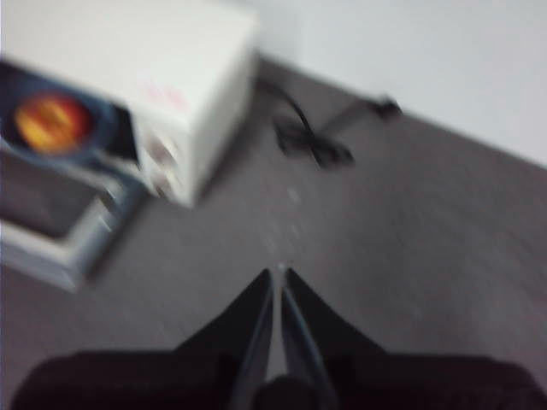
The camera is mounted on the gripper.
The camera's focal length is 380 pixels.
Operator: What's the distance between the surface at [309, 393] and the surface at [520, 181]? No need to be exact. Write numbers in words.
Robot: seventy-seven centimetres
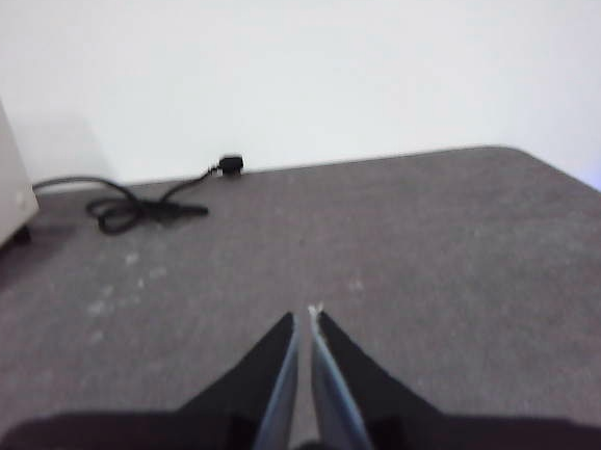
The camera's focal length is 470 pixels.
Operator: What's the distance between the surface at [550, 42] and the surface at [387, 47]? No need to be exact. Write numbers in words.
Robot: twenty-five centimetres
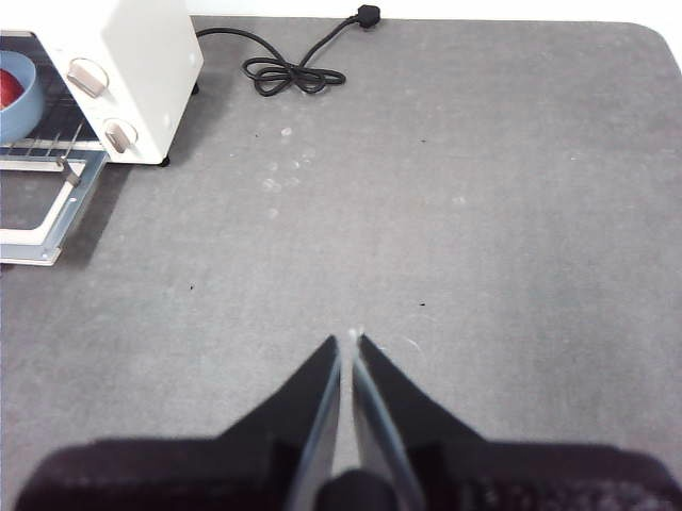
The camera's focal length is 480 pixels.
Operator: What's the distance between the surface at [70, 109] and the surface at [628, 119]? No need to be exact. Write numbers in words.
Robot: seventy centimetres
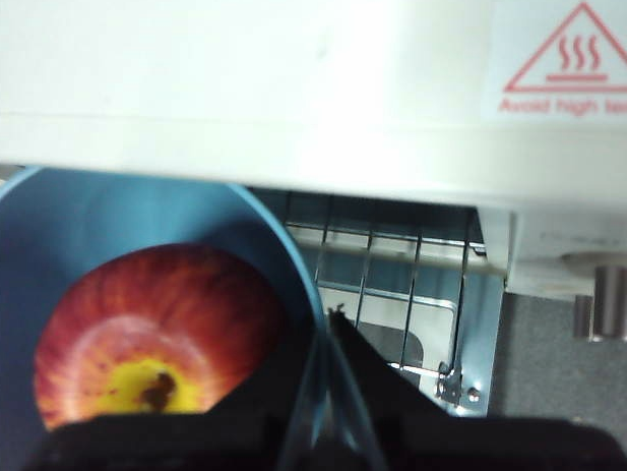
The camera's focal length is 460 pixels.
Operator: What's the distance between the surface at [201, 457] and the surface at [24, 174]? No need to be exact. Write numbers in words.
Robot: twelve centimetres
